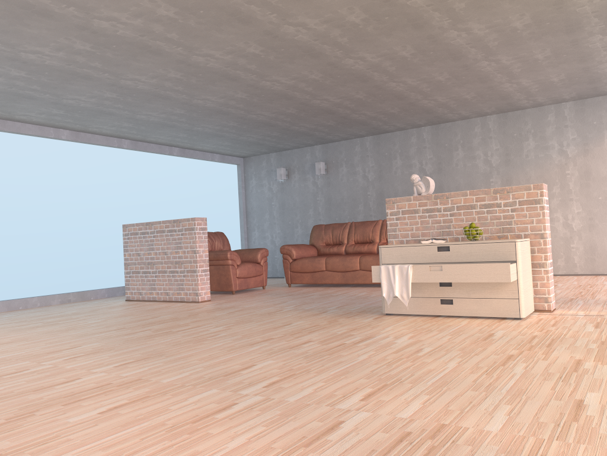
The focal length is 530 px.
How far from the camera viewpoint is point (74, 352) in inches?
143

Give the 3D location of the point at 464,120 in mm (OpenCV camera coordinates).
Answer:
(2543, -1700, 8307)

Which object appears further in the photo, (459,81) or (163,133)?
(163,133)

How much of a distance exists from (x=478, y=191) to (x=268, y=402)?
307 centimetres

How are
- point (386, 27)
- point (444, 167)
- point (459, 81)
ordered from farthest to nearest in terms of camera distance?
point (444, 167), point (459, 81), point (386, 27)

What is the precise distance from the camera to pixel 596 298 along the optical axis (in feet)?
16.4

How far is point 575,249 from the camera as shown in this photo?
745cm

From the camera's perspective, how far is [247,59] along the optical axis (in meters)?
5.09

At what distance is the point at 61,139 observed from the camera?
752 cm

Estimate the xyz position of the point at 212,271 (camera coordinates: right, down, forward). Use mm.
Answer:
(-1296, 621, 7488)

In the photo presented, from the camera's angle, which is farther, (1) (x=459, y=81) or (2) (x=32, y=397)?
(1) (x=459, y=81)

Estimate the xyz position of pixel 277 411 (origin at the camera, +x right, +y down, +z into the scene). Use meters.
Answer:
(-0.10, 0.74, 2.13)

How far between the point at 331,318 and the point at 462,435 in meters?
2.85

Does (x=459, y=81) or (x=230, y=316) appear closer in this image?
(x=230, y=316)

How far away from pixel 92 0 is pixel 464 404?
140 inches

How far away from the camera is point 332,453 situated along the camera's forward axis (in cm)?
168

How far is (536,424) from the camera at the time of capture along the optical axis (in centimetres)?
184

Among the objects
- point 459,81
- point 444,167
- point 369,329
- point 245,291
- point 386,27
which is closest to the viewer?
point 369,329

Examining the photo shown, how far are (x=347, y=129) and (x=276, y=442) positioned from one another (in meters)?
7.21

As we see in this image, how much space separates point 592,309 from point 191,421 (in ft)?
11.8

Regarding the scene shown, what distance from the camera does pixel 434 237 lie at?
15.8 ft

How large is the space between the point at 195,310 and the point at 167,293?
3.90ft

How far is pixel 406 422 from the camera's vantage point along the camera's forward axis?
6.33ft
